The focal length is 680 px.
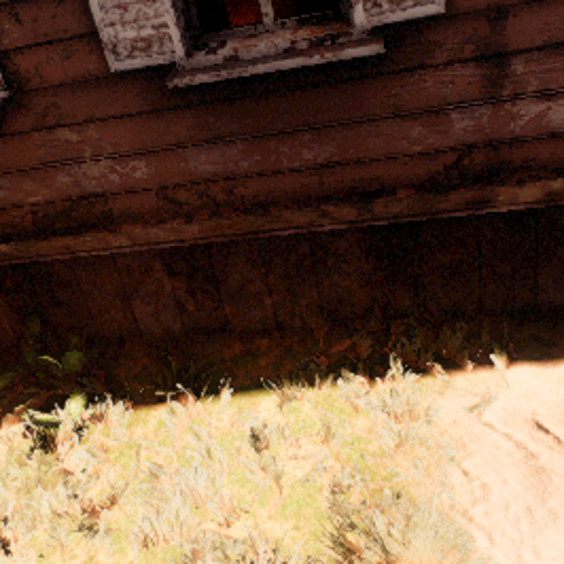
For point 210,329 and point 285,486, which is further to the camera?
point 210,329

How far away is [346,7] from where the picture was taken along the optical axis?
2909 millimetres

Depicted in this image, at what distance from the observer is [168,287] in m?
4.01

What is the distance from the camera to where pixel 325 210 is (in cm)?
337

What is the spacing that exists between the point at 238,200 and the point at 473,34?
134cm

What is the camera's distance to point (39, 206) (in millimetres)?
3561

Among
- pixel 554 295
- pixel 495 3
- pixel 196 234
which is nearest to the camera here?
pixel 495 3

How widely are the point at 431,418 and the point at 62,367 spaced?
193 centimetres

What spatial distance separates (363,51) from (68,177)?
165cm

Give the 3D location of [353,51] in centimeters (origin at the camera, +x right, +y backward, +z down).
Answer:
(29, -280, -98)

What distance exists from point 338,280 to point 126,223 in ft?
4.04

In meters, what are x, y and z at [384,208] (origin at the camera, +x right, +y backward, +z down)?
(0.47, -3.35, -0.38)

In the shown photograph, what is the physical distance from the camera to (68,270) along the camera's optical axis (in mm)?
3966

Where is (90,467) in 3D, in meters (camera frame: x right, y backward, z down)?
(-0.98, -3.45, 0.90)

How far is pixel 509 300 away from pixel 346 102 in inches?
60.5

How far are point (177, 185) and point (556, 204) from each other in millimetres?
1800

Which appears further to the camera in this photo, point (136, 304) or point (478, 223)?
point (136, 304)

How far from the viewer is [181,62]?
2951 millimetres

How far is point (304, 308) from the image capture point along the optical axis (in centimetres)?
406

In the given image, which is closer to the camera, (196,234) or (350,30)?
(350,30)

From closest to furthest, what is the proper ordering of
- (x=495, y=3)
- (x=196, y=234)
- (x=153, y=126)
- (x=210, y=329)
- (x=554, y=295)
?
(x=495, y=3)
(x=153, y=126)
(x=196, y=234)
(x=554, y=295)
(x=210, y=329)

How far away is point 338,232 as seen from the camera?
146 inches

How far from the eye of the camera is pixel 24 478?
3378mm
